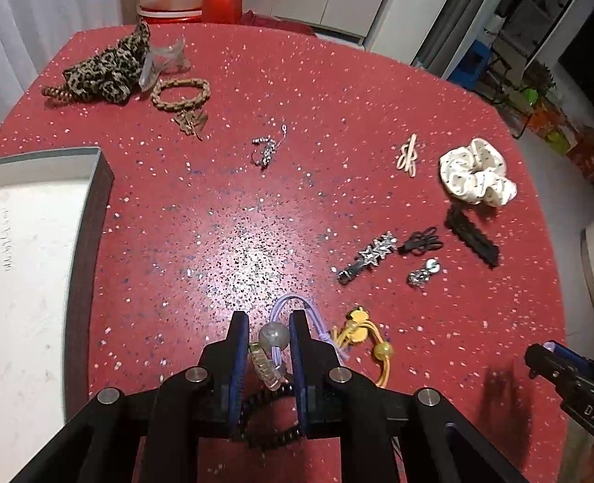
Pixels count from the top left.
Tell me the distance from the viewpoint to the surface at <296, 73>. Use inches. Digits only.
11.4
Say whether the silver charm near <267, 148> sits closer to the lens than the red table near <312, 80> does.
Yes
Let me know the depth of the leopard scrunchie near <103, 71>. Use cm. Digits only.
19.4
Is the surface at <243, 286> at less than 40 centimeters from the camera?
Yes
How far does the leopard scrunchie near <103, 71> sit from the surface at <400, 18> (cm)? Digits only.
154.8
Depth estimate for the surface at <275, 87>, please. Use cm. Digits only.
27.1
